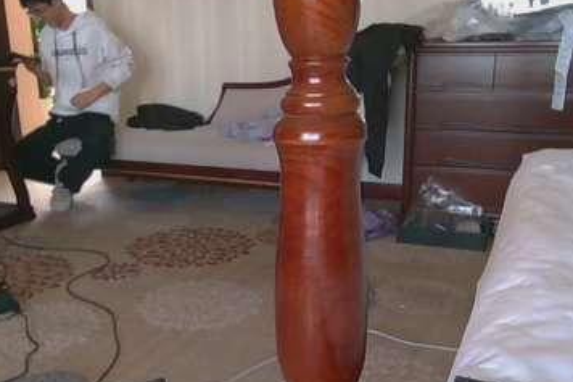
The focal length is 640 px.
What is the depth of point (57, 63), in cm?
342.7
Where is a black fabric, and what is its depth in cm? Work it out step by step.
Location: (152, 115)
Edge pixels: (132, 116), (201, 116)
Size in pixels = 201 − 132 = 69 px
Real size ≈ 42.7 cm
Depth = focal length × real size / size in pixels = 640 × 42.7 / 69 = 396.1 cm
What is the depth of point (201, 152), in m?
3.39
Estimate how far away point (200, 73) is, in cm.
396.6
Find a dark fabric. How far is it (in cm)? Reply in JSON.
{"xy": [377, 44], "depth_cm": 274.2}
